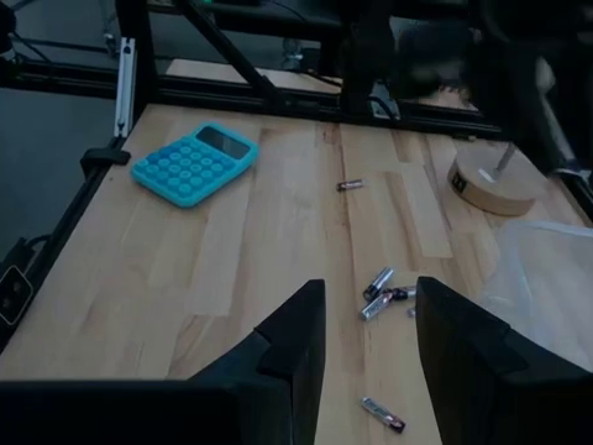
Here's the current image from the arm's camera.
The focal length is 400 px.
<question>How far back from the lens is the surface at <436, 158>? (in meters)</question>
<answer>around 0.67m</answer>
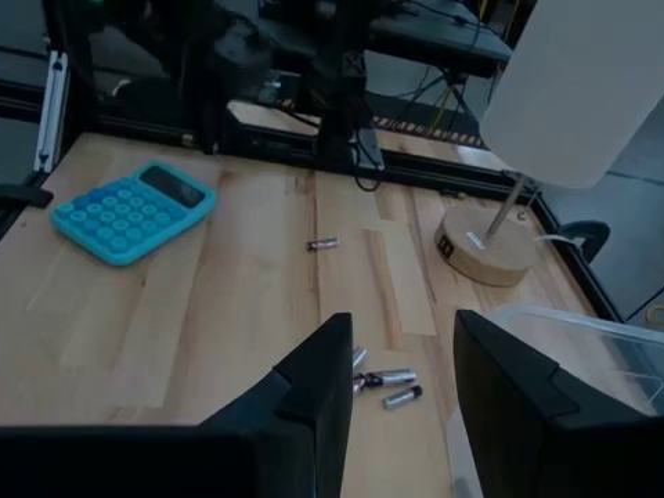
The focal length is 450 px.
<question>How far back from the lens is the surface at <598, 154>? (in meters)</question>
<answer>around 0.46m</answer>
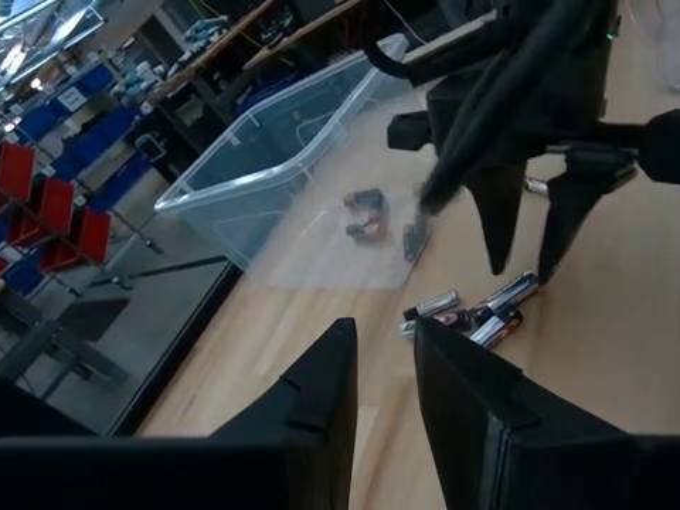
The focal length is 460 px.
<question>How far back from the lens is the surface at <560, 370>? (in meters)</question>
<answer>around 0.26m</answer>
